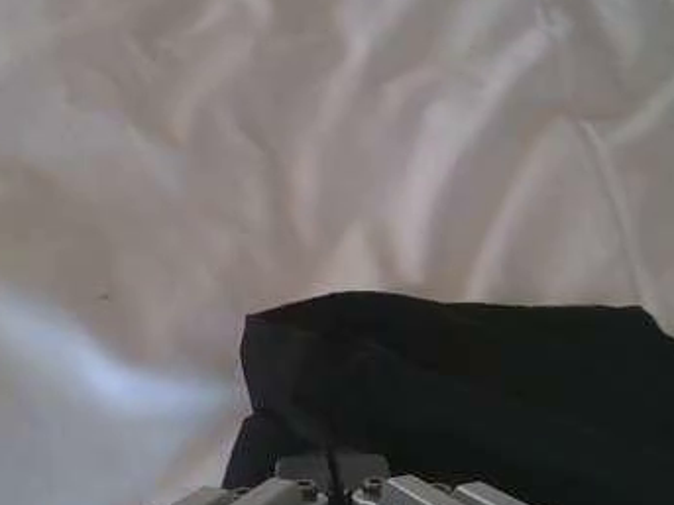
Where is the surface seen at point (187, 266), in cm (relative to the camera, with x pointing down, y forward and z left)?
(0.7, 36.4, 7.1)

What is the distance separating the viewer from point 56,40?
437 mm

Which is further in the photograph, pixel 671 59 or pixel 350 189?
pixel 671 59

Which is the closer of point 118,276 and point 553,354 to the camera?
point 118,276

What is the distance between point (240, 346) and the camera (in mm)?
322

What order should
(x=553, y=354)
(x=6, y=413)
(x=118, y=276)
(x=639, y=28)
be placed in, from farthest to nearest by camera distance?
(x=639, y=28) → (x=553, y=354) → (x=118, y=276) → (x=6, y=413)

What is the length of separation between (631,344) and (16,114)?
0.33 metres

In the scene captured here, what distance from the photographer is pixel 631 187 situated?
54.5 cm

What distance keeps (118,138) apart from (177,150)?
3.3cm

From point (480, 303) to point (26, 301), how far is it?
0.713ft

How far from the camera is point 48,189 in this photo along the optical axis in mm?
358

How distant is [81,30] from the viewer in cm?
45.7

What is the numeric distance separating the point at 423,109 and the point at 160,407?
1.092 ft

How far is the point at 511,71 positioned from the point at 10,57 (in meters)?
0.40

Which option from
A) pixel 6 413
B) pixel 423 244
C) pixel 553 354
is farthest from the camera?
pixel 423 244

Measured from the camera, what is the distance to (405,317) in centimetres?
34.8

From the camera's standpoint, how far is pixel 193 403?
0.30m

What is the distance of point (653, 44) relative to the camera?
846 mm

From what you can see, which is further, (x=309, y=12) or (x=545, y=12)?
(x=545, y=12)

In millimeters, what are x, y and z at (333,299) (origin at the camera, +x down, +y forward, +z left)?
(21, 342, 2)

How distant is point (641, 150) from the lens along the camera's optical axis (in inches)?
23.85

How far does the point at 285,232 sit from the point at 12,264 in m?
0.15

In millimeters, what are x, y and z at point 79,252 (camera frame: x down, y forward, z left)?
(0, 332, 112)
